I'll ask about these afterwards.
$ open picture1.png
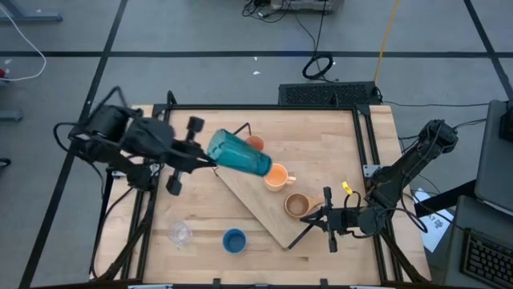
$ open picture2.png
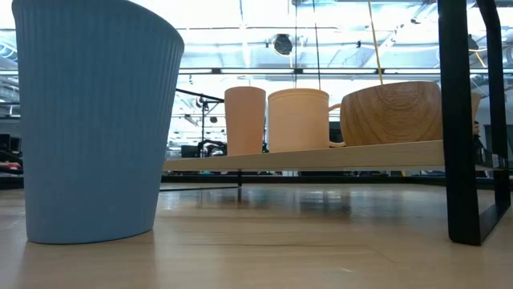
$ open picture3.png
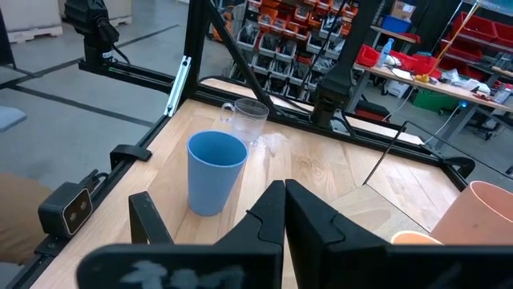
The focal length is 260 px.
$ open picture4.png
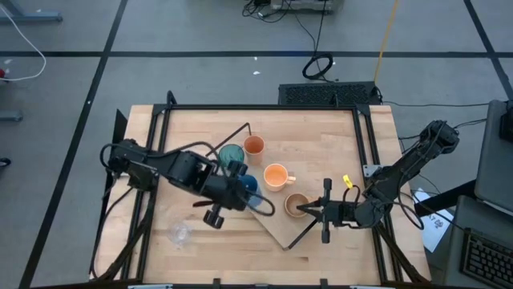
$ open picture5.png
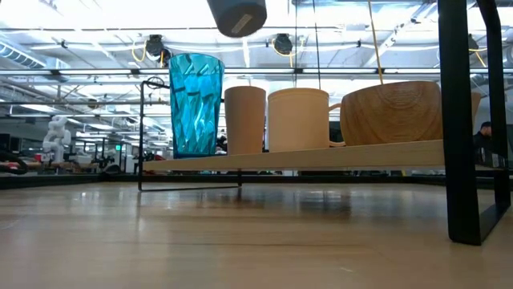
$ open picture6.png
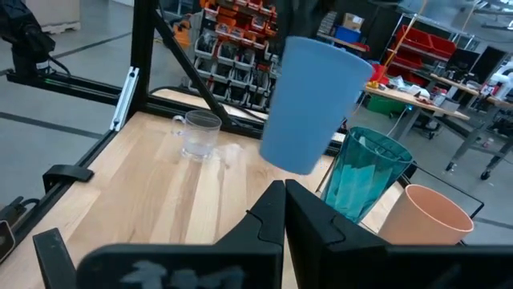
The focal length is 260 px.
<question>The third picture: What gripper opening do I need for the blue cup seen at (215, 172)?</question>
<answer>about 3 inches</answer>
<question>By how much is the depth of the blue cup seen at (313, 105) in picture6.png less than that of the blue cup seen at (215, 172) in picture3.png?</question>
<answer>4 inches</answer>
